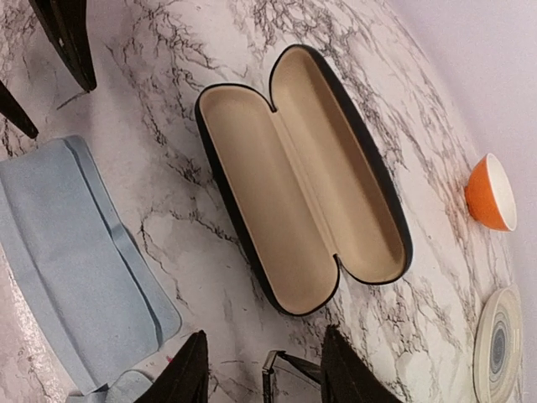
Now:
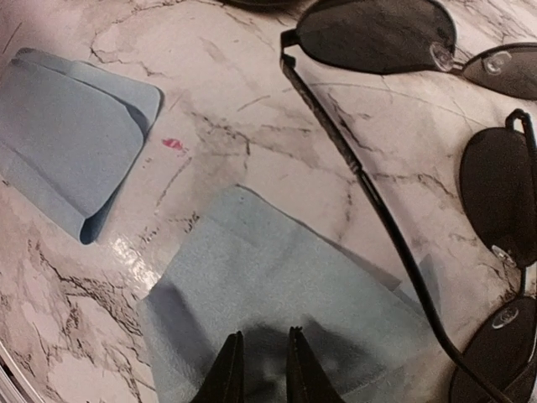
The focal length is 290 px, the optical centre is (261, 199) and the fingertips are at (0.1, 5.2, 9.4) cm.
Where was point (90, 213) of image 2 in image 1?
[99, 383]
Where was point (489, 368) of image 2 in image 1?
out of view
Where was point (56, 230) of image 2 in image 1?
[57, 364]
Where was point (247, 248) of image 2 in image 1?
out of view
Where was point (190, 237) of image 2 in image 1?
out of view
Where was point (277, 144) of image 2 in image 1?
[232, 392]
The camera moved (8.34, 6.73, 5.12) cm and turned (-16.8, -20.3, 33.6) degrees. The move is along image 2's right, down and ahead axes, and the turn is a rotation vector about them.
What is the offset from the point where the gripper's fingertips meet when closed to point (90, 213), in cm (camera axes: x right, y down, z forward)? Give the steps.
Match in image 1: (99, 383)
Lens distortion: significant, but it mostly cancels in the depth
With the camera's turn undone = (99, 383) rotated by (16.8, 20.3, -33.6) degrees = (303, 295)
Parallax in x = 303 - 90 = 213 px
Pixels from centre = 303 - 261 = 42 px
Depth = (focal length × move right - pixels from centre × move ahead) / parallax = (290 × 8.34 - 42 × 5.12) / 213 = (2418.6 - 215.04) / 213 = 2203.56 / 213 = 10.3 cm
Right of the camera ≈ -6.9 cm
Down from the camera ≈ 0.6 cm
From the fingertips = (right, down, depth) - fingertips = (-6.9, 0.6, 10.3) - (0.1, 5.2, 9.4) = (-7.0, -4.6, 0.9) cm
Is that point where the fingertips would close? no
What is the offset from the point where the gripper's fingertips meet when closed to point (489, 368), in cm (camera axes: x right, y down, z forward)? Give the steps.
Match in image 1: out of view, so can't triangulate
Estimated depth ≈ 8.0 cm
Right of the camera ≈ 9.5 cm
Down from the camera ≈ 7.0 cm
From the fingertips = (right, down, depth) - fingertips = (9.5, 7.0, 8.0) - (0.1, 5.2, 9.4) = (9.4, 1.8, -1.4) cm
Is that point where the fingertips would close? no
